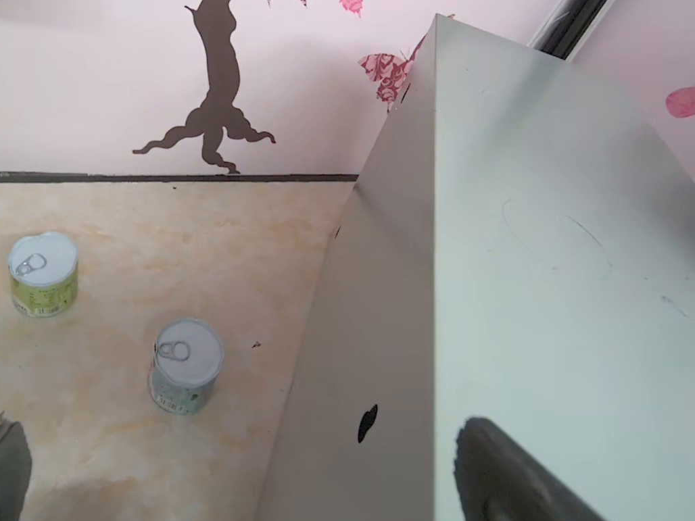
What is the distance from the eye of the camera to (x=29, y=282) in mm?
431

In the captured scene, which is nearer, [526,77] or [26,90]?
[526,77]

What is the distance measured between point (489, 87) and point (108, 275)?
0.475m

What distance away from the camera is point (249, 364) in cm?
55.7

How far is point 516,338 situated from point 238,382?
0.384 meters

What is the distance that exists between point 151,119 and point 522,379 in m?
0.625

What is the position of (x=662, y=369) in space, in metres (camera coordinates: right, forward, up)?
(0.133, 0.251, -0.042)

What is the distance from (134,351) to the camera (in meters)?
0.503

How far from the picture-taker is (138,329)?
51.8cm

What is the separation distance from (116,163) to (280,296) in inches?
13.34

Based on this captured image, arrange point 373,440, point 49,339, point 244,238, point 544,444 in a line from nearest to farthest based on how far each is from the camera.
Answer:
point 544,444 → point 373,440 → point 49,339 → point 244,238

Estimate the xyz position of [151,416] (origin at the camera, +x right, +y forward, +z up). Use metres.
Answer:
(-0.209, 0.470, -0.154)

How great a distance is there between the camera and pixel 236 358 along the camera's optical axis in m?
0.554

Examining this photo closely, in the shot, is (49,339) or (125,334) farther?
(125,334)

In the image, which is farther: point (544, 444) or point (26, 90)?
point (26, 90)

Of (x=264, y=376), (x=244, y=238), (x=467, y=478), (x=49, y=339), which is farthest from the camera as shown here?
(x=244, y=238)

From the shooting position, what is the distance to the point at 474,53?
1.565 ft

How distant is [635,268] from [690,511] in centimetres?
13.5

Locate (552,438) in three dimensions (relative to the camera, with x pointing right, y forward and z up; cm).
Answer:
(6.9, 19.7, -5.8)

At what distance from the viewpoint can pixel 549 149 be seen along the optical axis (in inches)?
14.80

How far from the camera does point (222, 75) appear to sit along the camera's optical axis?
66.1 cm

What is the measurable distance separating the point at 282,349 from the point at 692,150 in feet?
2.185

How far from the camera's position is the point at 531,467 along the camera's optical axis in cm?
9.1
